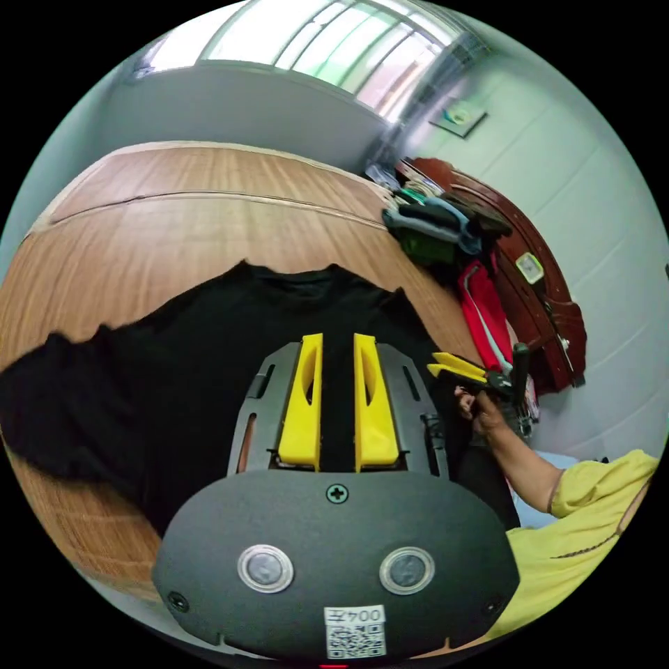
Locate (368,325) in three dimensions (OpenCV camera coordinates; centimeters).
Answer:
(9.3, -4.1, 57.0)

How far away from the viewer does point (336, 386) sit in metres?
0.43

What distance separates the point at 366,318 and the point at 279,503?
56.7 centimetres

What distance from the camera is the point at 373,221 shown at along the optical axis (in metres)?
1.09

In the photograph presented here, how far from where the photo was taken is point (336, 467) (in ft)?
1.06

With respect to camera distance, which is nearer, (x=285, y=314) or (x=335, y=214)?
(x=285, y=314)

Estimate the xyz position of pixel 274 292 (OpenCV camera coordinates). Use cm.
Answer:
(-15.3, -11.7, 46.5)

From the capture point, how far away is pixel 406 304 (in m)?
0.68

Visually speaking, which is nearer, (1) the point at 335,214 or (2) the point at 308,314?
(2) the point at 308,314

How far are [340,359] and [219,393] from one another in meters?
0.28

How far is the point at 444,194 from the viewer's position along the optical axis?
3.430 ft

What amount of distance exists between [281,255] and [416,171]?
99.62 inches

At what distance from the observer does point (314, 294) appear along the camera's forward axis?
1.765ft

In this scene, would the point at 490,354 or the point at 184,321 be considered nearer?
the point at 184,321

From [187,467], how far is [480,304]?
5.054 ft

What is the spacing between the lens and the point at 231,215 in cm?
54.4

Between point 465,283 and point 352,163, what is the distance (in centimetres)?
256.4

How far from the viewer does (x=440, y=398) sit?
56.2cm

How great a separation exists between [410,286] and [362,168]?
8.848 ft

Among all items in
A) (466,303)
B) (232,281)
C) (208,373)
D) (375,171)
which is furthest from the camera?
(375,171)

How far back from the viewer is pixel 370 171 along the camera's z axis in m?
2.11

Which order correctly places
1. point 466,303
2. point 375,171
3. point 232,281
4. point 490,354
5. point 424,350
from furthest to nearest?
point 375,171
point 466,303
point 490,354
point 424,350
point 232,281

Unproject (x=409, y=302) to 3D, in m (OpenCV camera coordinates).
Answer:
(0.264, -0.134, 0.678)
